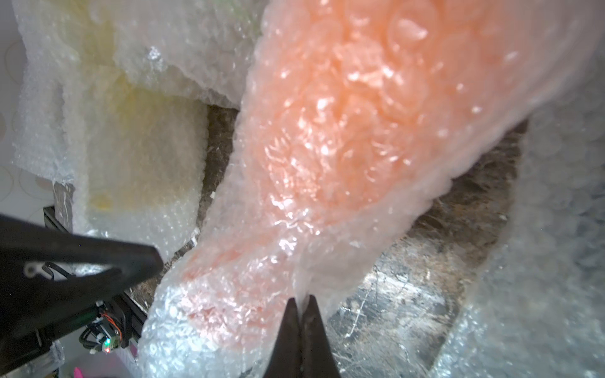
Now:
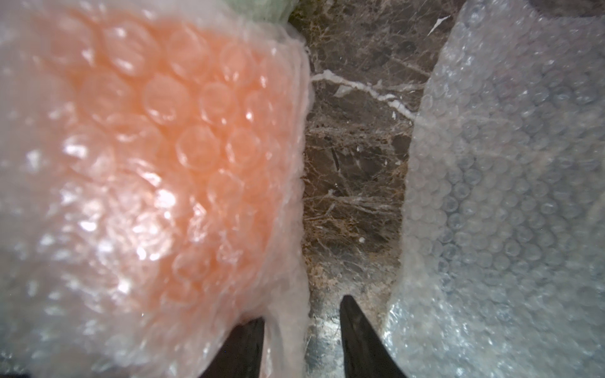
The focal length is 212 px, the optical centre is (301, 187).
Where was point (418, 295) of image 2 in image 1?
[533, 265]
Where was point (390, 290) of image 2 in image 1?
[482, 254]
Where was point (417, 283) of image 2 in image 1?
[535, 249]
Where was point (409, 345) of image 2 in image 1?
[504, 324]
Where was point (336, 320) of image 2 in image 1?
[401, 278]
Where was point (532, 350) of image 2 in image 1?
out of view
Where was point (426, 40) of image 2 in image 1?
out of view
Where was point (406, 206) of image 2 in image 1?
[528, 140]
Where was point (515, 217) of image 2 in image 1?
out of view
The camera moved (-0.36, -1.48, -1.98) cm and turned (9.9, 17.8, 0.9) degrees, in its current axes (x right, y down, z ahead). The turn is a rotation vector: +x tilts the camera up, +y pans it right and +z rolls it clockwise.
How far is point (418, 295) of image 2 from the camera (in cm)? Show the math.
In image 1: (533, 265)
Lens distortion: small, but non-square pixels can throw off triangulation
Depth ≈ 14.6 cm
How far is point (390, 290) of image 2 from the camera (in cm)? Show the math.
In image 1: (482, 254)
Lens distortion: small, but non-square pixels can throw off triangulation
Depth ≈ 15.0 cm
